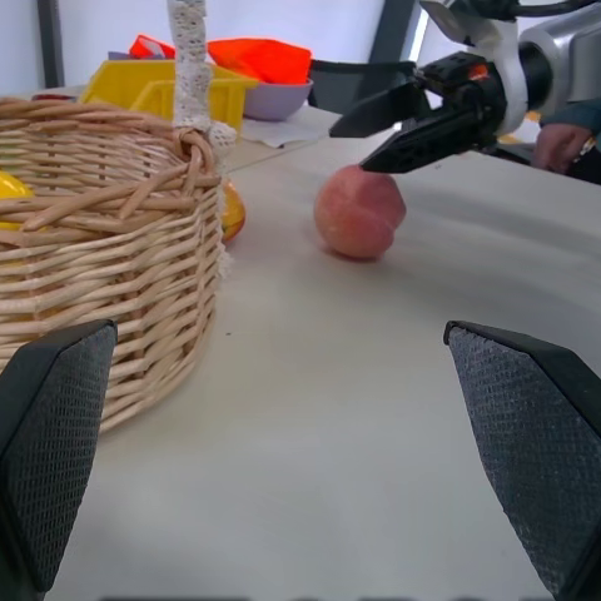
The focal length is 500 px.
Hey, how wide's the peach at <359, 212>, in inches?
Roughly 2.4 inches.
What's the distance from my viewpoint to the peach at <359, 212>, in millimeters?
About 341 millimeters.
